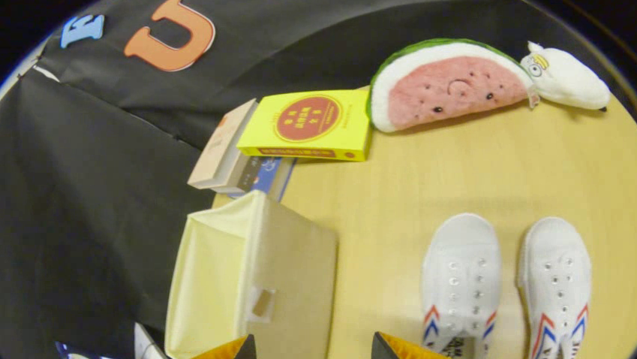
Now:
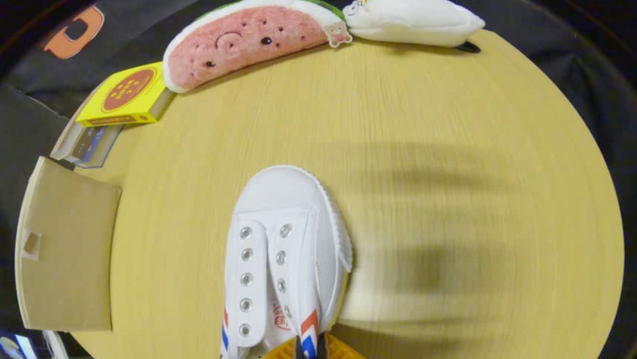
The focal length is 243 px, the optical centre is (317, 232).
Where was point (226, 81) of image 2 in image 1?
[443, 127]
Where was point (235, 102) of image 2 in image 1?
[469, 153]
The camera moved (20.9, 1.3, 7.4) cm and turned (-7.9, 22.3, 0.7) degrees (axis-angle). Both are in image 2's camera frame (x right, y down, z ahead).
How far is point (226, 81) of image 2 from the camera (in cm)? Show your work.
In image 1: (443, 127)
Lens distortion: too large to triangulate
Depth by eye ≈ 28.1 cm
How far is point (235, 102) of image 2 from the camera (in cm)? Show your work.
In image 1: (469, 153)
Lens distortion: too large to triangulate
Depth by eye ≈ 25.8 cm
